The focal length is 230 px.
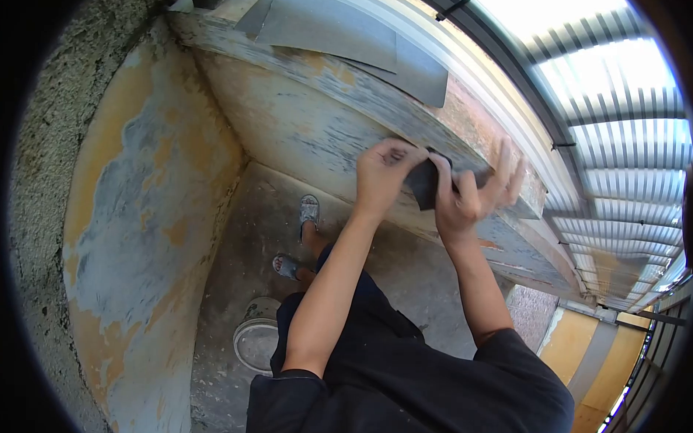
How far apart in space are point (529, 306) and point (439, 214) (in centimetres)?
381.2

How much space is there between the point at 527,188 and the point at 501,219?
195 millimetres

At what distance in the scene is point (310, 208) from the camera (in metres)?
1.254

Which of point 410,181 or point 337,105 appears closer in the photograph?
point 337,105

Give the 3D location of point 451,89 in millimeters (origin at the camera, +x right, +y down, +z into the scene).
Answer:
(124, -153, 220)

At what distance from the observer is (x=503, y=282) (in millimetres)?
2029

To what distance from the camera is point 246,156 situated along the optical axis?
1024mm

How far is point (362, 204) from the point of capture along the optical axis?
12.44 inches

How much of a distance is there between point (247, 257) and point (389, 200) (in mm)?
1141

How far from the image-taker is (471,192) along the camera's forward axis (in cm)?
25.4

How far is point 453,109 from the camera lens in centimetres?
22.2

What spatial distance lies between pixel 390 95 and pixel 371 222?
169 millimetres

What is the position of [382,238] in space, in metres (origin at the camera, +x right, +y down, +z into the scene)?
(0.243, 0.150, 1.533)

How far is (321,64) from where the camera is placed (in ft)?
0.640

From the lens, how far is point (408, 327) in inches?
19.21

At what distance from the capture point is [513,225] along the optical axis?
1.525 feet

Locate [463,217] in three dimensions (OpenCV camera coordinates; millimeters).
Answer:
(154, 1, 270)

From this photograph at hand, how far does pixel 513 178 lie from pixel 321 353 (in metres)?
0.368

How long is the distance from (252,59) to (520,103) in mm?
321
